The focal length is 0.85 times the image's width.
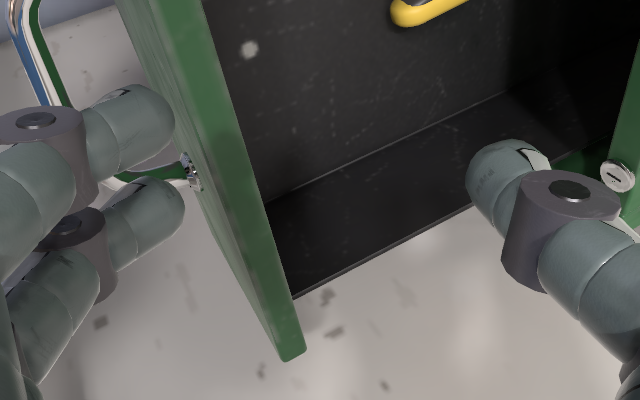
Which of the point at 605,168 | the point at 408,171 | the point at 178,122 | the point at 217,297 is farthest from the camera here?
the point at 217,297

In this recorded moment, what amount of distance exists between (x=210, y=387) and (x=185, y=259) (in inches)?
4.69

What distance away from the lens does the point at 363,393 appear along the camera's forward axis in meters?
0.335

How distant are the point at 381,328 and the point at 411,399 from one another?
53 mm

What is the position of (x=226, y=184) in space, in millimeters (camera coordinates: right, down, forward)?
(-36, -6, 208)

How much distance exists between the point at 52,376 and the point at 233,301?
0.133m

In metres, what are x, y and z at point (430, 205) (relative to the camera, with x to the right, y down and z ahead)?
(0.070, 0.003, 0.345)

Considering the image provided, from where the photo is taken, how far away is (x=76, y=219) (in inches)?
4.43

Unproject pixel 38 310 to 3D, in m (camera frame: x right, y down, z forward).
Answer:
(-0.048, 0.019, 0.093)

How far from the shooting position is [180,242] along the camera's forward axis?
45.5 centimetres

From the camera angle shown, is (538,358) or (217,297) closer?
(538,358)

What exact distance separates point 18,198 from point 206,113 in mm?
107

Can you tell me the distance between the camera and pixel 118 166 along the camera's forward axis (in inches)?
4.31

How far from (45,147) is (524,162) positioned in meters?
0.092

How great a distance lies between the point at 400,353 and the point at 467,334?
45 mm

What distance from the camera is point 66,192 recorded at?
0.094 m

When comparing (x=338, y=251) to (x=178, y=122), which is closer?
(x=178, y=122)

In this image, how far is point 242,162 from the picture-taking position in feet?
0.673

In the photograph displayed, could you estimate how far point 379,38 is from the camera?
0.337 m

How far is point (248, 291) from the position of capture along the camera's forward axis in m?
0.292

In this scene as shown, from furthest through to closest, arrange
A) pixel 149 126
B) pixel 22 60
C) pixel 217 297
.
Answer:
pixel 217 297 → pixel 22 60 → pixel 149 126

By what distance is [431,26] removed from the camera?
351 millimetres

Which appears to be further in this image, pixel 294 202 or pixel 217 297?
pixel 217 297
